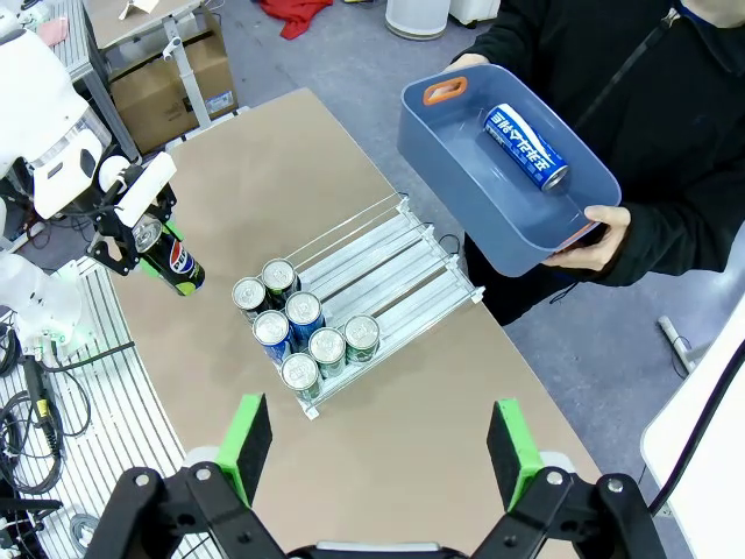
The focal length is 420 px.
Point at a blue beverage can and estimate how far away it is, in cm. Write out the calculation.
Location: (270, 325)
Edges: (262, 345), (289, 327)
Size in the image = sqrt((289 - 262)**2 + (345 - 327)**2) = 32 px
True size ~ 4.6 cm
Distance = focal length * true size / size in the image = 420 * 4.6 / 32 = 60.4 cm
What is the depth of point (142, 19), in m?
1.189
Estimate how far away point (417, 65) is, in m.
2.219
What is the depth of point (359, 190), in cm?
83.3
